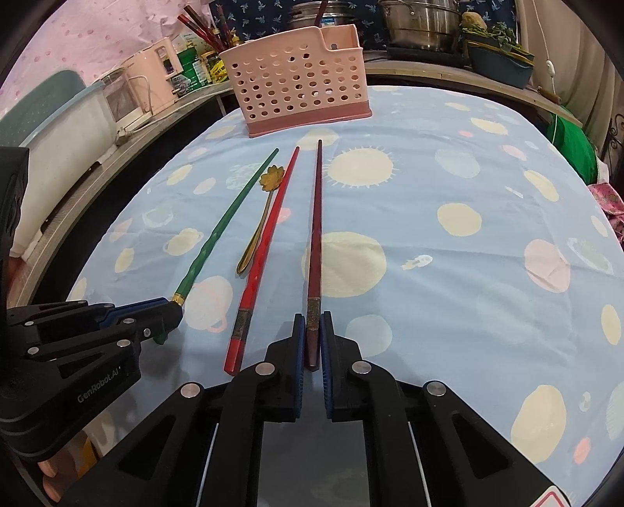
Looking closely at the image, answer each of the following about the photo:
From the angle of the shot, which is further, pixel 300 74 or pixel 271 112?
pixel 271 112

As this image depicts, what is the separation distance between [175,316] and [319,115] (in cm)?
30.2

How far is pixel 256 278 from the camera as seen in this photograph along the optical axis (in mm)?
154

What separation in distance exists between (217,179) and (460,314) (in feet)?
0.891

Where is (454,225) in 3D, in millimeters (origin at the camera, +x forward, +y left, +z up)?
(149, -100, 26)

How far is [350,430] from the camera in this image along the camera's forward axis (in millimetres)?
92

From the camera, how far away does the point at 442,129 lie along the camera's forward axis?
23.7 centimetres

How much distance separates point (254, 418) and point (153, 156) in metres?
0.684

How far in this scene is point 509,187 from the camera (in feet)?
0.523

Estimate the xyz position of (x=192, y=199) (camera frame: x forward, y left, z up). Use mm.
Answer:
(245, 138, 72)

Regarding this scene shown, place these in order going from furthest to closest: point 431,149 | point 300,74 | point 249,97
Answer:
1. point 249,97
2. point 300,74
3. point 431,149

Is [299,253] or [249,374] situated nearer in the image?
[249,374]

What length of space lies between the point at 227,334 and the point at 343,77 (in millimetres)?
322

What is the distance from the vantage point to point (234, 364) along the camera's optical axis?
0.120 m

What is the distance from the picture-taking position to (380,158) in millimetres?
213

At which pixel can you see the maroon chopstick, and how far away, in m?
(317,218), 0.177 m

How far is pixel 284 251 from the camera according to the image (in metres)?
0.167

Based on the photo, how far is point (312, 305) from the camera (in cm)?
13.4
